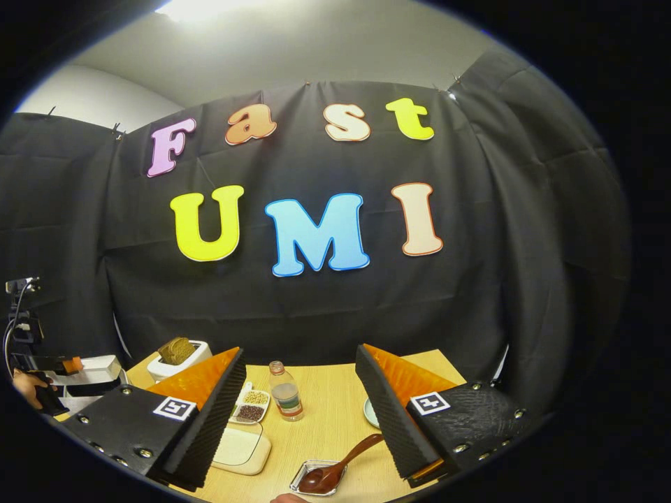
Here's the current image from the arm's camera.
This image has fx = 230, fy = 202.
Looking through the camera, the spot at pixel x=110, y=274 is about 642 millimetres away.
Of the spot at pixel x=184, y=105 and the spot at pixel x=314, y=131, the one nearer the lens is the spot at pixel x=314, y=131.
Between the spot at pixel x=195, y=396 and the spot at pixel x=280, y=173, the object deeper in the scene is the spot at pixel x=280, y=173.
A string stretched from the spot at pixel x=280, y=173 to the spot at pixel x=110, y=274 would measure 960 millimetres.
The depth at the spot at pixel x=470, y=314 is 778 millimetres.
From where the picture was taken, the spot at pixel x=224, y=217 is about 746 millimetres away.
The estimated distance from the spot at pixel x=195, y=396 to the spot at pixel x=314, y=131 is 975 millimetres.
